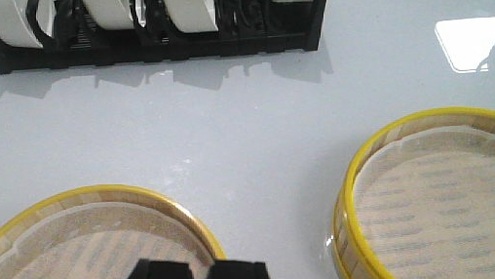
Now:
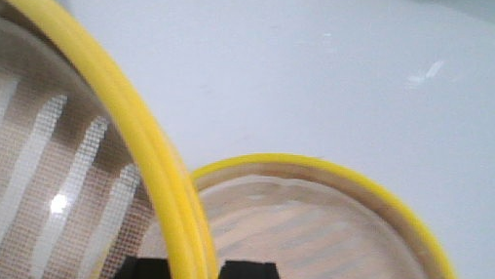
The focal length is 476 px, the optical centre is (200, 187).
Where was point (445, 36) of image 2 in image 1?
out of view
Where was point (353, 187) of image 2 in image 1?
out of view
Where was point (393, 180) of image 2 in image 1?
out of view
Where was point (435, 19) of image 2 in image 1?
out of view
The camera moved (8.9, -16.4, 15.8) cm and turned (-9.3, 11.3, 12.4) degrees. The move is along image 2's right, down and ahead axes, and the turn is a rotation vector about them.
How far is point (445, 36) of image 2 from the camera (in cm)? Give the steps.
Same point in image 1: out of view, so can't triangulate
Depth by eye ≈ 42.1 cm
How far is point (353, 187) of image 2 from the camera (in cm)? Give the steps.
Same point in image 1: out of view, so can't triangulate
Depth by eye ≈ 30.8 cm
